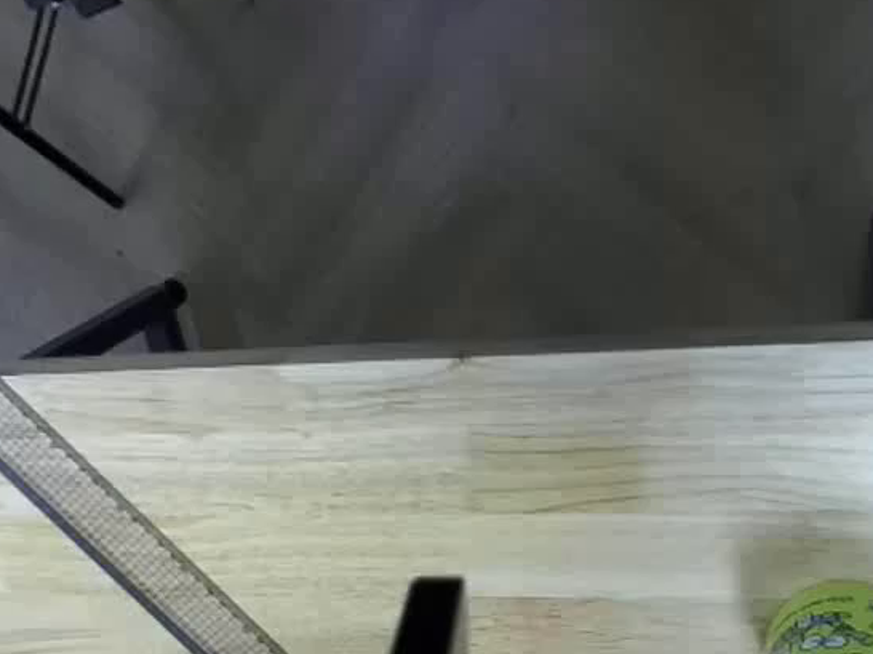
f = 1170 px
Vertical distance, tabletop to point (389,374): 0.000m
